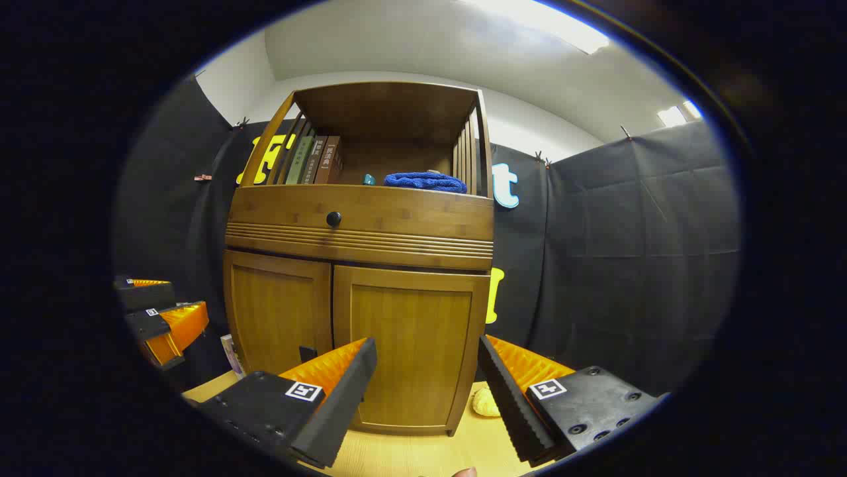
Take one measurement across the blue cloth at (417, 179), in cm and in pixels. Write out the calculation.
Actual span ≈ 17.9 cm
Edge pixels: (385, 176), (465, 184)
Span in the image = √((465 − 385)² + (184 − 176)²) = 80 px
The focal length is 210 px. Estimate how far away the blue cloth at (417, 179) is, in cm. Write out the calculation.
Distance = focal length × actual span ÷ span in the image = 210 × 17.9 ÷ 80 = 47.0 cm
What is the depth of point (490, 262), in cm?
36.3
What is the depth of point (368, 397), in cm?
32.0
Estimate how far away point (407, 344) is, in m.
0.34
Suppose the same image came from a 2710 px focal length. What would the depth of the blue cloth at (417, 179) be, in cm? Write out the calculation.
Distance = focal length × actual span ÷ span in the image = 2710 × 17.9 ÷ 80 = 606.4 cm
